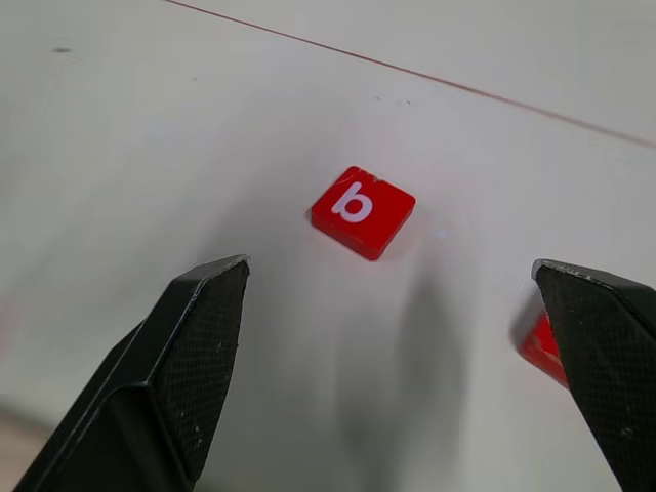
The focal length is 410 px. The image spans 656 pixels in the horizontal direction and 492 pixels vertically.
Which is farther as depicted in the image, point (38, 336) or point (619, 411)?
point (38, 336)

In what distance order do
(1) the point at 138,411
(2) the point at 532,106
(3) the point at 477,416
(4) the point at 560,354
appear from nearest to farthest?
(1) the point at 138,411, (4) the point at 560,354, (3) the point at 477,416, (2) the point at 532,106

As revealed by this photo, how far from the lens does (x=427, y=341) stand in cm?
14.0

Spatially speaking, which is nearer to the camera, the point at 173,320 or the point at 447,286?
the point at 173,320

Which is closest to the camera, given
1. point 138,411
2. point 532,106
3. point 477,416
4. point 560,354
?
point 138,411

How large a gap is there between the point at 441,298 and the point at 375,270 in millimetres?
26

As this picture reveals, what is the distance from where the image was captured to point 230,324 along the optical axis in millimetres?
89

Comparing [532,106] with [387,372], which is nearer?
[387,372]

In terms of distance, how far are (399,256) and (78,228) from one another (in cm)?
12.4

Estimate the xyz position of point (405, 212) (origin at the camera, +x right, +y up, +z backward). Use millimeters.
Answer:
(32, 13, -157)

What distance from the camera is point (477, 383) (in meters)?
0.133

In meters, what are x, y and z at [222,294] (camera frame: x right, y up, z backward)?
(-0.021, -0.010, -0.085)

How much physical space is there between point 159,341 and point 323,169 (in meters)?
0.129

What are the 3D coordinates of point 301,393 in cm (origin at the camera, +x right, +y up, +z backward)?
(-0.6, -4.6, -12.6)

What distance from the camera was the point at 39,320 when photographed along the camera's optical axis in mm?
132

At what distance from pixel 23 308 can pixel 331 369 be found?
10.5 centimetres

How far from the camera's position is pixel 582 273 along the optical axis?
0.276 feet

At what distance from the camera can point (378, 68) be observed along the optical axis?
223 millimetres

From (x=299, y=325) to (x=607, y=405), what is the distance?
8.9 cm

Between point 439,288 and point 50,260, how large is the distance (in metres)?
0.143

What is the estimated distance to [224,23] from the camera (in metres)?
0.237

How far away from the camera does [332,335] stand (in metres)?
0.138

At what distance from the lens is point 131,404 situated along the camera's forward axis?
0.057 meters
